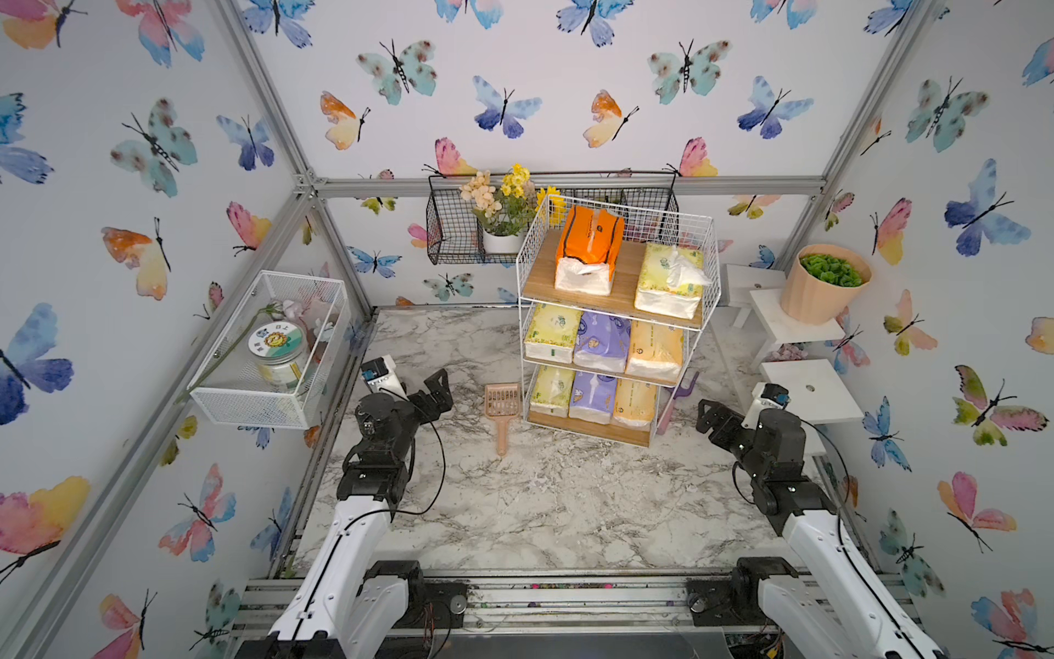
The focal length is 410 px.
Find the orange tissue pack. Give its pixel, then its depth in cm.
(589, 249), 64.8 cm
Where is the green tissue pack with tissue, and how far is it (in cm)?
(671, 279), 63.0 cm
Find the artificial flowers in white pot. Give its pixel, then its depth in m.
(504, 219), 0.942 m
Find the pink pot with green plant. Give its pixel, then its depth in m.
(821, 282), 0.790 m
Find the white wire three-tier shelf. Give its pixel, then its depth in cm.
(616, 302), 67.6 cm
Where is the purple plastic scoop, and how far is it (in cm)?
(678, 391), 105.4 cm
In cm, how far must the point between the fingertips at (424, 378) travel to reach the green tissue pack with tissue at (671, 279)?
48.9
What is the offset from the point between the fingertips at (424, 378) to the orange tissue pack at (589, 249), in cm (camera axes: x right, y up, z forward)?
30.3, 21.3, -15.8
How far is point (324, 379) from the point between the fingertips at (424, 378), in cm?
17.3
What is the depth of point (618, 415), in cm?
94.9
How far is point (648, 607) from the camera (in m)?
0.756
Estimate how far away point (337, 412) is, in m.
1.071
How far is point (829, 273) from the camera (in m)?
0.794
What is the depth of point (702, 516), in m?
0.855
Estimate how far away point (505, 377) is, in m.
1.082
